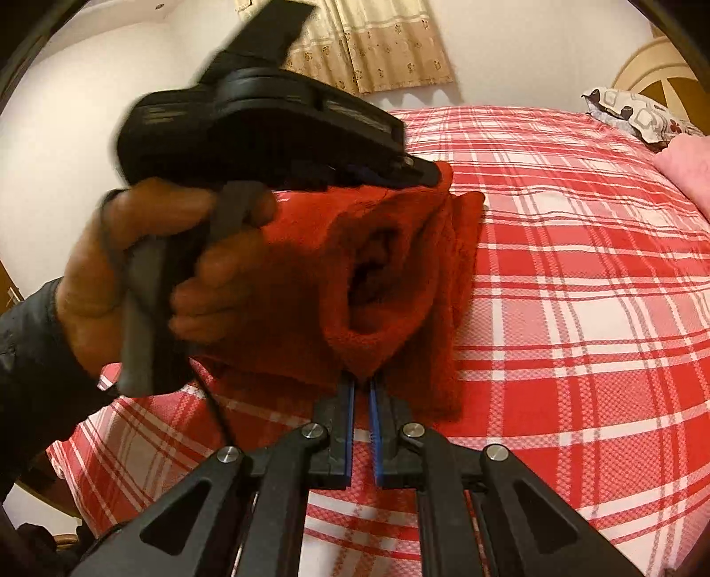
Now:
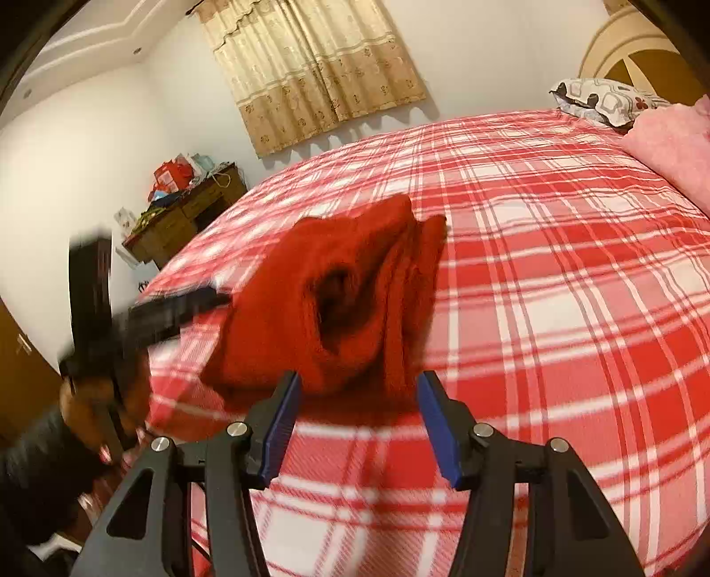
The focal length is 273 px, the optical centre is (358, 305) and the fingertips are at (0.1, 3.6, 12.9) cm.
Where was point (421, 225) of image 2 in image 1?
[458, 199]
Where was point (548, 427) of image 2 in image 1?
[600, 446]
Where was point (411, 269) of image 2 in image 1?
[455, 243]
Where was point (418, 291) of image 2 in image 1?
[459, 270]
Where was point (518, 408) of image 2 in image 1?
[571, 422]
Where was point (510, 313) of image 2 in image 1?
[558, 312]
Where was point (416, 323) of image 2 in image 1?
[456, 308]
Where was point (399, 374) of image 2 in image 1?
[444, 369]
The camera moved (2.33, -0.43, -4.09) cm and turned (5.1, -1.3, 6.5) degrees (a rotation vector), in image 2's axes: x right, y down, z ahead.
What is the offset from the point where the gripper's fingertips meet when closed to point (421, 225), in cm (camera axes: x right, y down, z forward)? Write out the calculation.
Same point in image 1: (458, 199)
Lens distortion: too large to triangulate
Depth by eye ≈ 28.3 cm
Right of the camera ≈ 6.9 cm
Down from the camera ≈ -8.7 cm
Offset = (right, down, depth) - fingertips = (6.9, -8.7, 28.3) - (0.1, 3.6, 12.9) = (6.8, -12.3, 15.4) cm
Between the fingers? no
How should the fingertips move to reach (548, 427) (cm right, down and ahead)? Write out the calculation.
Same point in image 1: (600, 446)
Lens distortion: too large to triangulate
Depth by eye ≈ 11.2 cm
Right of the camera ≈ 10.5 cm
Down from the camera ≈ 6.7 cm
Offset = (right, down, depth) - fingertips = (10.5, 6.7, 11.2) - (0.1, 3.6, 12.9) = (10.4, 3.1, -1.7) cm
Between the fingers? no
